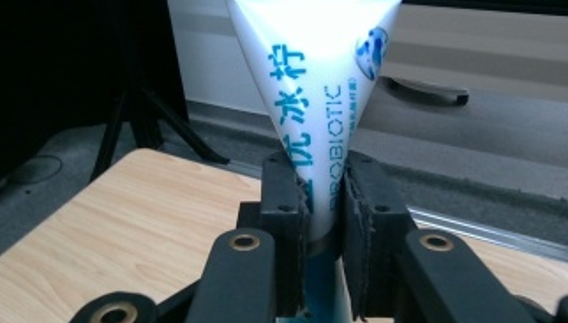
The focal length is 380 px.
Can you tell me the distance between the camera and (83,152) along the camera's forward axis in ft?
5.448

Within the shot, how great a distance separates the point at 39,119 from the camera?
4.723ft

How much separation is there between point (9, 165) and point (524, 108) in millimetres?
2179

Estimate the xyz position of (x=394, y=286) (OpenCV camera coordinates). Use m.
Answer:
(0.022, 0.025, 0.077)

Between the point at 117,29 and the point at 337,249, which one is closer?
the point at 337,249

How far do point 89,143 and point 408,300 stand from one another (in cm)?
186.6

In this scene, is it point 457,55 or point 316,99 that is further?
point 457,55

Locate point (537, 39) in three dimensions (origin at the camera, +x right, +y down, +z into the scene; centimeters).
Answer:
(75.0, -36.1, 112.4)

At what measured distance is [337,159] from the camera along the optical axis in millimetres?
90

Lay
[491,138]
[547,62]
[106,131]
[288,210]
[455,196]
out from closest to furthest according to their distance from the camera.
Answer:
[288,210] < [547,62] < [455,196] < [106,131] < [491,138]

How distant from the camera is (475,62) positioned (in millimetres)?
1229

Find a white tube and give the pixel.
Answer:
(316, 78)

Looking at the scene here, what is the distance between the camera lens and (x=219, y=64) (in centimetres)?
160.4

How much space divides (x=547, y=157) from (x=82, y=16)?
184.6 centimetres

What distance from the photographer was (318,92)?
0.085 m

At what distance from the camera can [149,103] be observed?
147.9 centimetres

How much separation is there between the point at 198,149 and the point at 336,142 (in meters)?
1.457

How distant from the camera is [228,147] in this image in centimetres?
163.1
